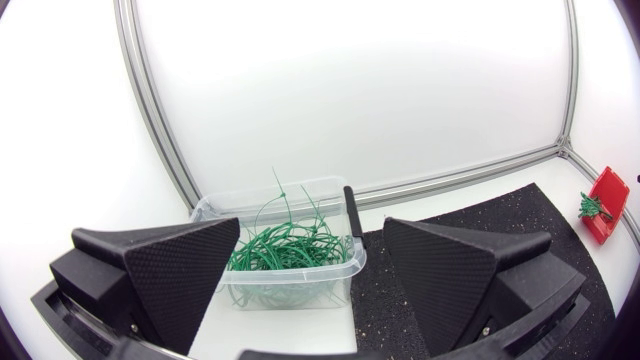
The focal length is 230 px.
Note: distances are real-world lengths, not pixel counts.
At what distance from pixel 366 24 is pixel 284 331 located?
1.898 feet

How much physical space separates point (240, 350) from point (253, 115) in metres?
0.463

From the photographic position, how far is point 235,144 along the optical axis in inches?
19.31

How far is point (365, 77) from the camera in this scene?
42.1cm

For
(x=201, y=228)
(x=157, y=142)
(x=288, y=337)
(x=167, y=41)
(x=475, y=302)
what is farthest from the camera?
(x=157, y=142)

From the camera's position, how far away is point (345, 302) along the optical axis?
0.335 m

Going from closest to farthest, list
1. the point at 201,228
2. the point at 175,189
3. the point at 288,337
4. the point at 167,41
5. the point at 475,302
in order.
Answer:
the point at 475,302 < the point at 201,228 < the point at 288,337 < the point at 167,41 < the point at 175,189

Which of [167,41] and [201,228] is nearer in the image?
[201,228]

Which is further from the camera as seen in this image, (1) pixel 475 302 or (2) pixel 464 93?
(2) pixel 464 93

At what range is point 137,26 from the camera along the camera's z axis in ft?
1.033

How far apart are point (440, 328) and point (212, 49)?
0.488 meters

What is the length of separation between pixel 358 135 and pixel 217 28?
1.221 feet

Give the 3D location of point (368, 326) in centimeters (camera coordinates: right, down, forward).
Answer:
(9.3, 26.3, 28.8)

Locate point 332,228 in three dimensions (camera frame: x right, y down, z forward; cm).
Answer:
(4.3, 12.8, 43.2)

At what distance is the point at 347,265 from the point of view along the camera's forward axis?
0.234 meters

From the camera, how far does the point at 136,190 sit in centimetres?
35.9

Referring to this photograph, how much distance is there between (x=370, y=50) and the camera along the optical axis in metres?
0.391

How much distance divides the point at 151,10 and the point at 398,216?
0.734 meters

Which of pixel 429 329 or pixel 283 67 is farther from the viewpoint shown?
pixel 283 67

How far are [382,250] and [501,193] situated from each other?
0.391m

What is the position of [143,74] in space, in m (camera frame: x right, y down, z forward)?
(-0.353, -0.187, 0.356)

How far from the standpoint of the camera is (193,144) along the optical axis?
486 mm

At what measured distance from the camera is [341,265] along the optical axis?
0.236 meters
